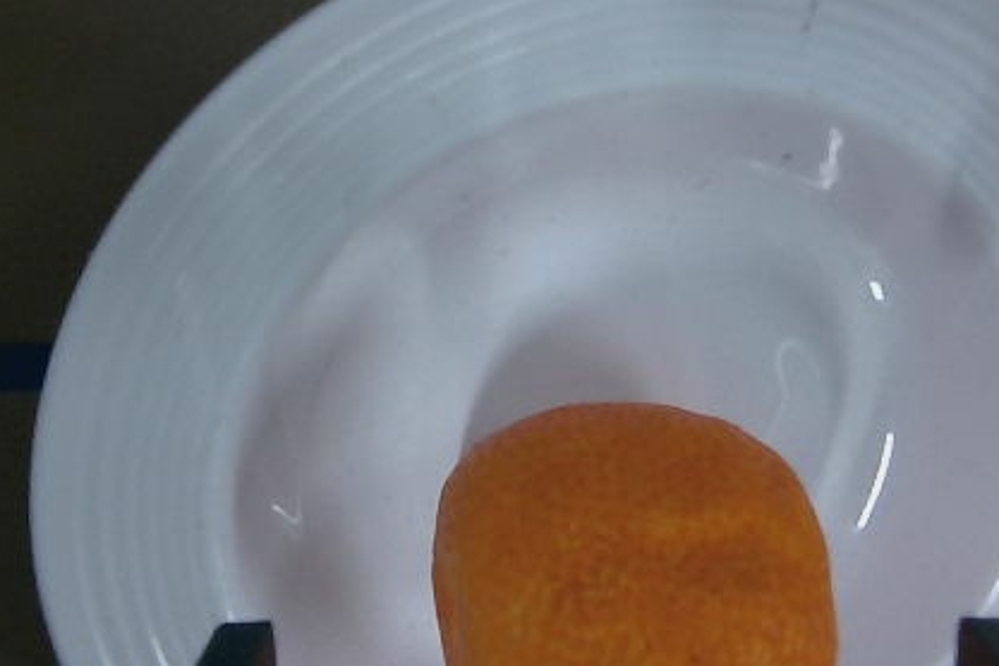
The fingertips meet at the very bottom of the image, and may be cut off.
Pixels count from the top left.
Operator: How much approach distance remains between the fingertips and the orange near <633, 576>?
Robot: 1.8 inches
